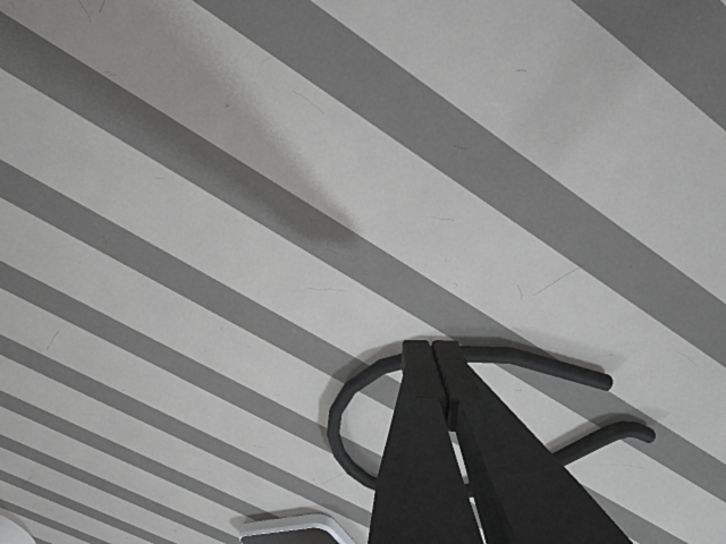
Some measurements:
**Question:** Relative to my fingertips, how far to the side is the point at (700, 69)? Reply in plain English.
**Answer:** The lateral offset of the point at (700, 69) from the gripper fingertips is 2.5 inches right.

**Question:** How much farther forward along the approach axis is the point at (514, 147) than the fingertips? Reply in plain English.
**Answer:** In the gripper's forward direction, the gap from the tips to the point at (514, 147) measures 0.8 inches.

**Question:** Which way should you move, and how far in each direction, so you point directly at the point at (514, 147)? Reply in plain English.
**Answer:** Aiming the tool tip at the point at (514, 147) without moving forward requires 0.9 inches right and 2.2 inches up.

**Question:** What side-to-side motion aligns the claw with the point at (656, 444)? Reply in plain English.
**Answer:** The lateral offset of the point at (656, 444) from the gripper fingertips is 4.1 inches right.

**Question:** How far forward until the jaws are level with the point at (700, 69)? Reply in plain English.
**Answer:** The approach depth from the fingertips to the point at (700, 69) is about 0.4 inches.

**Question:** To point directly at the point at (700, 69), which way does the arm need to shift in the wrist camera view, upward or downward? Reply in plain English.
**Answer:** In the camera picture, the jaws need to travel toward the point at (700, 69) by going up.

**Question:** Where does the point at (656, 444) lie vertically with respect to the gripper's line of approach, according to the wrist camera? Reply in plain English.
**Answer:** From the hand camera's perspective, the point at (656, 444) is offset from the gripper centerline by 2.5 inches down.

